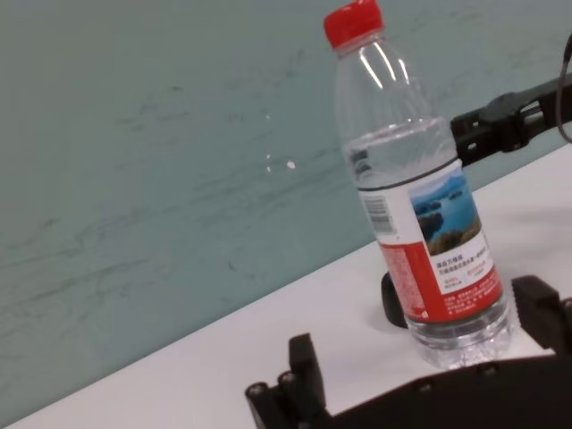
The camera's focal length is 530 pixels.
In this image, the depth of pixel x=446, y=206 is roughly 30 cm.
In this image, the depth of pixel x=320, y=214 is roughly 62 cm.
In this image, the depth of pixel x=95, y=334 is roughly 54 cm.
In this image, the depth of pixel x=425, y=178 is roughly 30 cm.
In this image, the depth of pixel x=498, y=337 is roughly 33 cm.
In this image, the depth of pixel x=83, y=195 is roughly 53 cm.
